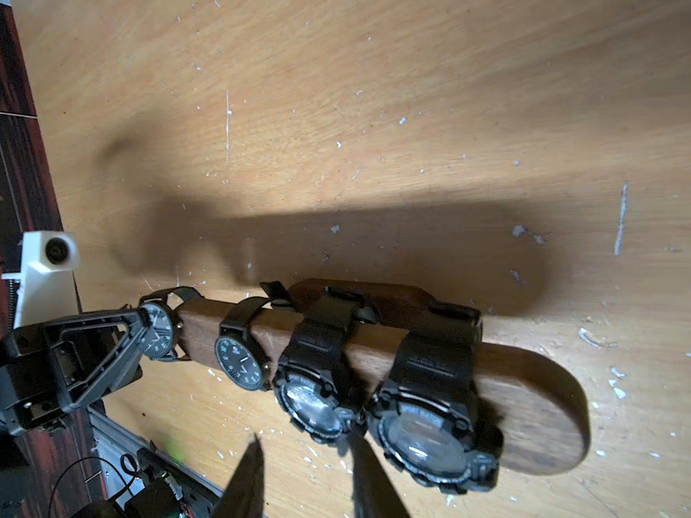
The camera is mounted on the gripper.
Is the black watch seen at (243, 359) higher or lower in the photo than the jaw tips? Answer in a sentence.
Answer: In the photo, the black watch seen at (243, 359) appears higher than the jaw tips.
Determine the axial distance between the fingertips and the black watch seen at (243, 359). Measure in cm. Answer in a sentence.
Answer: Along the tool axis, the black watch seen at (243, 359) sits beyond the tool tip by 9.4 centimeters.
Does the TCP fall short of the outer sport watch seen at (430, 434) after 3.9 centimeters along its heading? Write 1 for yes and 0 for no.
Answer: 0
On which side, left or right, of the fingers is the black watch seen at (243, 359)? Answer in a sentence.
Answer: The black watch seen at (243, 359) is positioned to the gripper's left.
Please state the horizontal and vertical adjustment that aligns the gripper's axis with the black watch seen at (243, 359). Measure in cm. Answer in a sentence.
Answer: Aligning the claw with the black watch seen at (243, 359) in the tool frame takes 3.6 centimeters to the left and 4.5 centimeters down.
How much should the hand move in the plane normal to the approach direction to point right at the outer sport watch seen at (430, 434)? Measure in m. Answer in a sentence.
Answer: Aligning the claw with the outer sport watch seen at (430, 434) in gripper coordinates takes 0.051 meters to the right and 0.022 meters down.
